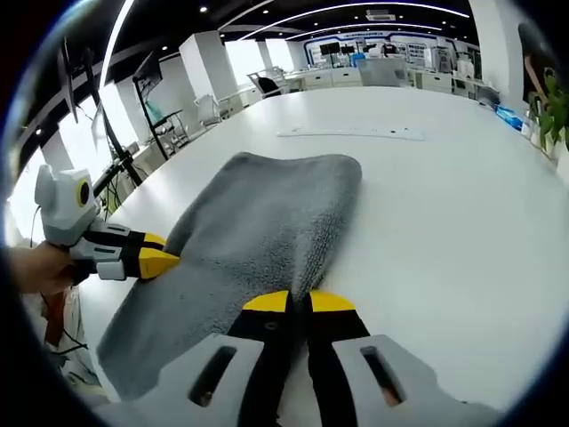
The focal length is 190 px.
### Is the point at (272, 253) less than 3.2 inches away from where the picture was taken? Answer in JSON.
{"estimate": false}

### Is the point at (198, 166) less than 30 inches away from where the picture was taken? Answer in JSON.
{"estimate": true}

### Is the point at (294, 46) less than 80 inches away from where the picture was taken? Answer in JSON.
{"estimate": false}

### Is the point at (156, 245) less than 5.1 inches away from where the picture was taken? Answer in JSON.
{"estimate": false}

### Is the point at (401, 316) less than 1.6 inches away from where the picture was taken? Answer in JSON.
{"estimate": false}

